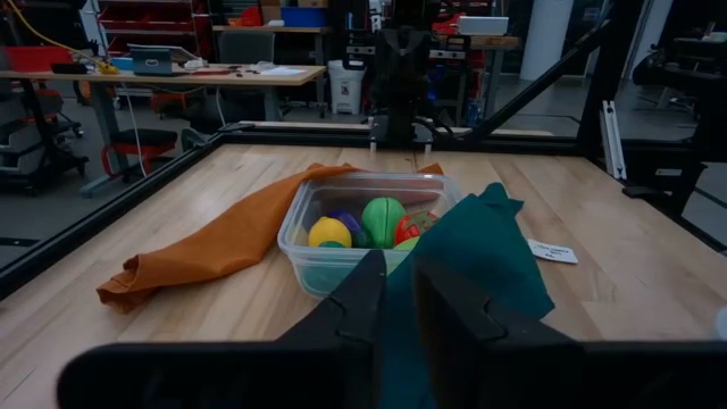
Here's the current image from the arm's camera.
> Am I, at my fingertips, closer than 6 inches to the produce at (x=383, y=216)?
No.
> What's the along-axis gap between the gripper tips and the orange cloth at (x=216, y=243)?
26.5 centimetres forward.
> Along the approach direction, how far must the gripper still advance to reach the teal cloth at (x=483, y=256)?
15.1 centimetres forward.
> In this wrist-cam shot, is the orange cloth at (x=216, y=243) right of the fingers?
No.
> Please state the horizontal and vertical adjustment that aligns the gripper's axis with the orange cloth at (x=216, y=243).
Shift 17.4 centimetres left and 11.7 centimetres down.
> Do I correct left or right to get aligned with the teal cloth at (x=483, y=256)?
I'd say right.
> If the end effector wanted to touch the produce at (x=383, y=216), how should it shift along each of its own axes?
It's 0.8 centimetres right, 8.9 centimetres down and 27.5 centimetres forward in the gripper's frame.
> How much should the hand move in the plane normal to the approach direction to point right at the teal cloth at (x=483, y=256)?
Shift 7.8 centimetres right and 7.3 centimetres down.
